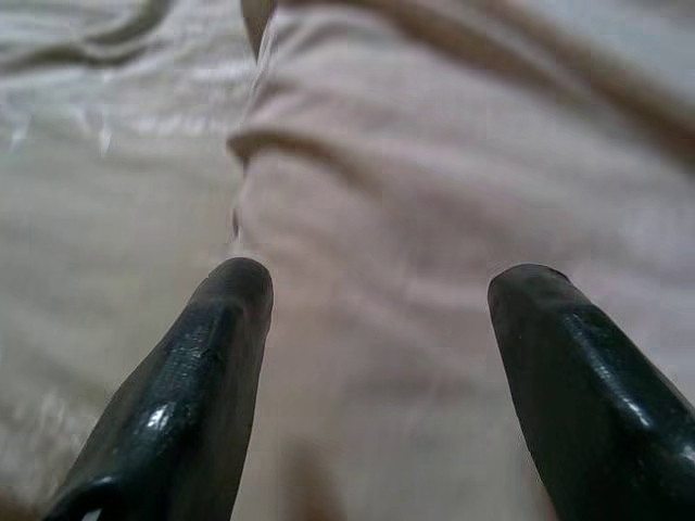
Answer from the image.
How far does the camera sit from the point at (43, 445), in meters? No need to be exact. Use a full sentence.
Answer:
Measured from the camera, the point at (43, 445) is 0.21 m away.
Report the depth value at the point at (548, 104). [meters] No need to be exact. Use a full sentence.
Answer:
The distance between the lens and the point at (548, 104) is 0.17 m.
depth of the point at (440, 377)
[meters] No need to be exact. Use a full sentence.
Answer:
From where the picture was taken, the point at (440, 377) is about 0.13 m away.
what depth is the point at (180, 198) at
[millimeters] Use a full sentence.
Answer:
Measured from the camera, the point at (180, 198) is 274 mm away.
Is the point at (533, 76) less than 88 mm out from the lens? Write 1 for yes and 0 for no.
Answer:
0
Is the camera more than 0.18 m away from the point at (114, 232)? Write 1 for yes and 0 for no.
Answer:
1
